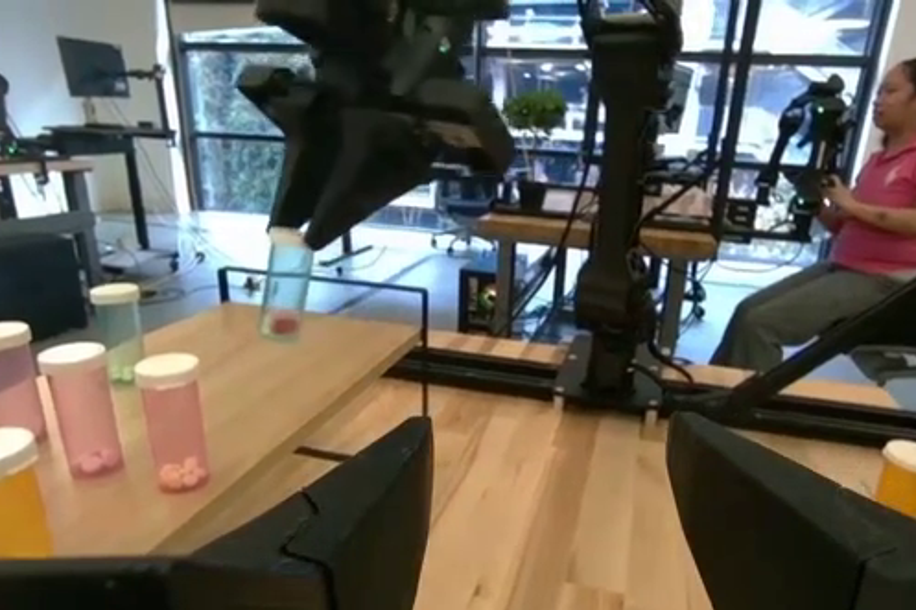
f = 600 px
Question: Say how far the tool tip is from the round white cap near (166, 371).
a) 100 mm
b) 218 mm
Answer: b

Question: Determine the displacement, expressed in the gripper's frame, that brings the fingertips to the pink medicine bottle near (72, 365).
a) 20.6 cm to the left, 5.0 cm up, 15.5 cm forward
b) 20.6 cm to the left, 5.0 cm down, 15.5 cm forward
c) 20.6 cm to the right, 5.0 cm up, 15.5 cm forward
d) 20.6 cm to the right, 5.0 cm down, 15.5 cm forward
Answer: b

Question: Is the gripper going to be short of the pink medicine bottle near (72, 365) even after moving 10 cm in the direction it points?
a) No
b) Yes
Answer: b

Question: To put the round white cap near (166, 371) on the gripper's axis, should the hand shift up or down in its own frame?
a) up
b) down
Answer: b

